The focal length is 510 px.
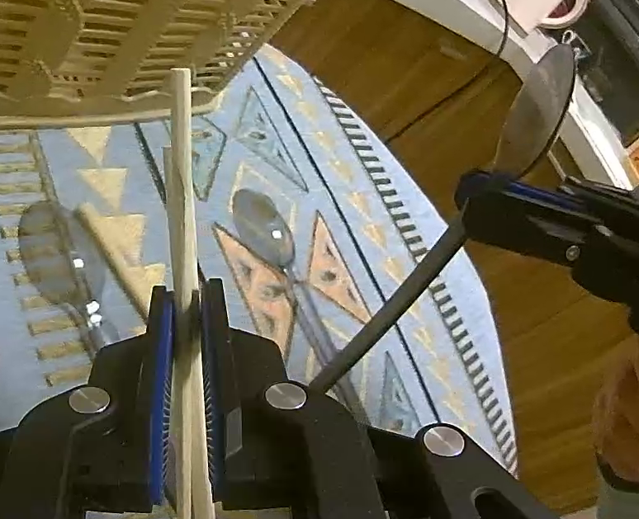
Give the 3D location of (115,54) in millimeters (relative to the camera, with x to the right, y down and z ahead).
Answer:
(-89, -91, 199)

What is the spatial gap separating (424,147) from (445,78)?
7.69 inches

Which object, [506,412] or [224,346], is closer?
[224,346]

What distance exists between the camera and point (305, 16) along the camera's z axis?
0.525 m

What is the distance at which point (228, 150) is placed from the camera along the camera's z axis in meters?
0.301

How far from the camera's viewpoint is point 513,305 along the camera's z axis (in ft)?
3.499

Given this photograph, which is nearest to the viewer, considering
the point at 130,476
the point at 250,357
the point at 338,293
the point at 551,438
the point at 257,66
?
the point at 130,476

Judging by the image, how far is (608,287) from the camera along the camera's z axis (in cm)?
15.3

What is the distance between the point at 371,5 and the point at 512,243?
1.674 feet

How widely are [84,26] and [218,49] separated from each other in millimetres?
83

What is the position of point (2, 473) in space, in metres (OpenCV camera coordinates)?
(-0.046, 0.036, 0.063)

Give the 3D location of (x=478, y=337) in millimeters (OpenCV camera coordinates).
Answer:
(137, 69, 418)

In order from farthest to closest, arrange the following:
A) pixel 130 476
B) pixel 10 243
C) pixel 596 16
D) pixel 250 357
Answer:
pixel 596 16, pixel 10 243, pixel 250 357, pixel 130 476

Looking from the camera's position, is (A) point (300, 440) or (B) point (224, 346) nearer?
(A) point (300, 440)

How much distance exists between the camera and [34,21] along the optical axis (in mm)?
154

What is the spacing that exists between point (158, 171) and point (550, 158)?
3.182 ft

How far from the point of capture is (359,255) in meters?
0.345

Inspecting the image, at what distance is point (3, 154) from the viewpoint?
7.63 inches

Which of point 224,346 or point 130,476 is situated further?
point 224,346

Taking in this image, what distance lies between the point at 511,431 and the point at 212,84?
1.180 ft

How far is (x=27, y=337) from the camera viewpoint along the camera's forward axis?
0.567ft

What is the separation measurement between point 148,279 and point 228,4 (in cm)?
13.3

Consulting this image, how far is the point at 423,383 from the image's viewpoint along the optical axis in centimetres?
33.6
